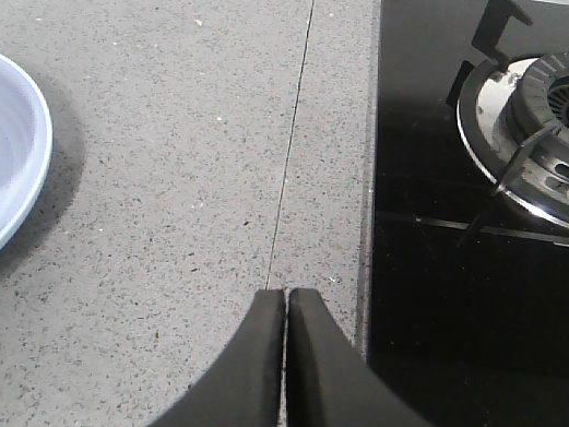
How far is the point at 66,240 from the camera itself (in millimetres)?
338

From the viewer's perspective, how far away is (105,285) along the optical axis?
1.059 ft

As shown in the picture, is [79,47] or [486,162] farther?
[79,47]

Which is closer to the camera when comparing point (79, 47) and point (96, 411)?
point (96, 411)

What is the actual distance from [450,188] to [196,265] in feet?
0.59

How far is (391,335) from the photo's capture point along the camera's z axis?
12.17 inches

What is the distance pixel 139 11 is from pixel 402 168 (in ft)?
0.89

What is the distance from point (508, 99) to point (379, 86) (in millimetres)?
96

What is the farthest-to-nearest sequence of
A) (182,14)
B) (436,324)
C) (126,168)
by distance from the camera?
(182,14) → (126,168) → (436,324)

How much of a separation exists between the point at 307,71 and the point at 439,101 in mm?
108

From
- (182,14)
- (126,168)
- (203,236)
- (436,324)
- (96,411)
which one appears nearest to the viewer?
(96,411)

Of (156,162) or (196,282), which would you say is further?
(156,162)

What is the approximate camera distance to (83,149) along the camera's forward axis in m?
0.38

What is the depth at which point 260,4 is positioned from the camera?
48.6 centimetres

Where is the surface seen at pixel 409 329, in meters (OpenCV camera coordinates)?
(0.071, 0.066, 0.312)

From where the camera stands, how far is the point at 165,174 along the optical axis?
1.218 feet

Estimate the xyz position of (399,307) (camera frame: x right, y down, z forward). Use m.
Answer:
(0.067, 0.055, 0.320)

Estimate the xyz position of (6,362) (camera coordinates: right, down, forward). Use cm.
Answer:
(-14.8, 7.9, 29.4)

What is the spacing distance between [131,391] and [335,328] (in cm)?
22.6

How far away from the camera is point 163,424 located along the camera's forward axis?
69 millimetres

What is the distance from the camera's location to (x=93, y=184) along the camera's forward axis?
0.36 m

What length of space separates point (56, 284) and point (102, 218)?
1.95 inches

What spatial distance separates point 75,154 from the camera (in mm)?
376
